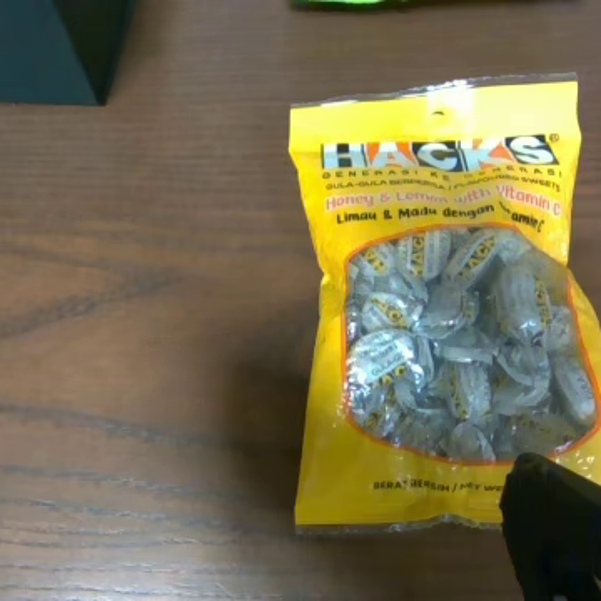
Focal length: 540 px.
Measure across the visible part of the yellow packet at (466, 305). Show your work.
Actual size ≈ 16.8 cm
Opposite edges: (453, 82), (480, 525)
Size in pixels = √((480 − 453)² + (525 − 82)²) = 444 px
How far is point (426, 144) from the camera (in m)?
0.219
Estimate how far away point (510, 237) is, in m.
0.181
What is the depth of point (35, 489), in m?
0.199
